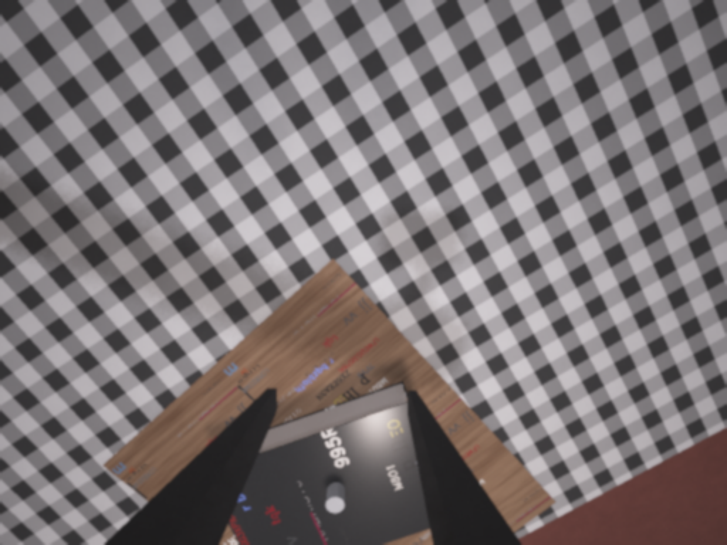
camera depth of the surface at <465, 332>:
27.0 cm
spatial distance the cap seen at <335, 497> to the book seen at <327, 456>:
3.2 cm
the cap seen at <335, 497> distance to camera:
24.0 cm
